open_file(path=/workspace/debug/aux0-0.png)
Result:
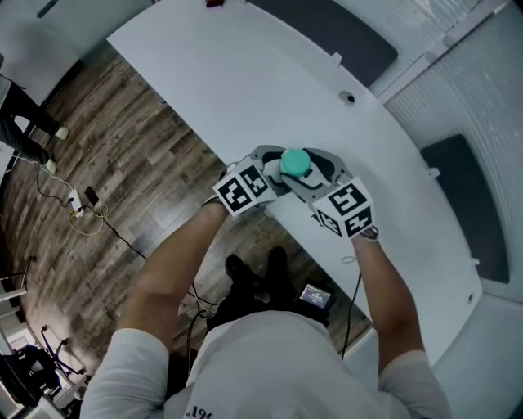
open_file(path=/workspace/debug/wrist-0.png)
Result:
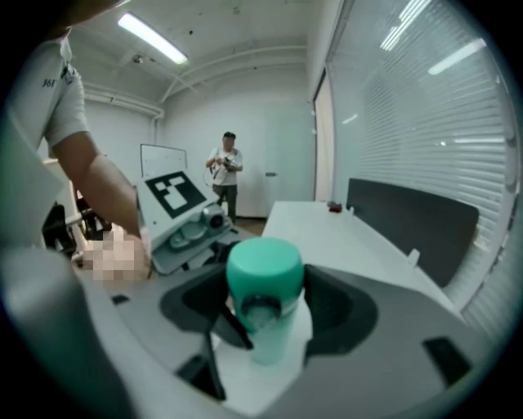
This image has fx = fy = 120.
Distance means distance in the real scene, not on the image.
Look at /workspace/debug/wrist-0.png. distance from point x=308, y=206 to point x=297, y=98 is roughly 229cm
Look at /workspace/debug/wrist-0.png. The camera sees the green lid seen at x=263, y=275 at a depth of 7cm.
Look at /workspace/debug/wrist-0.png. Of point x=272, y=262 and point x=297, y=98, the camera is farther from point x=297, y=98.
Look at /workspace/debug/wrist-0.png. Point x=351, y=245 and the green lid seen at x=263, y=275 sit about 55cm from each other.
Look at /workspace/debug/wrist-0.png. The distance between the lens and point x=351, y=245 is 44cm.
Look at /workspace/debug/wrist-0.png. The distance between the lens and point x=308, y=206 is 104cm.
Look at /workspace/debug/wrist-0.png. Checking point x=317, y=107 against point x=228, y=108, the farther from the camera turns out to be point x=228, y=108.
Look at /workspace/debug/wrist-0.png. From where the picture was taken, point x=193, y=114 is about 236cm away.
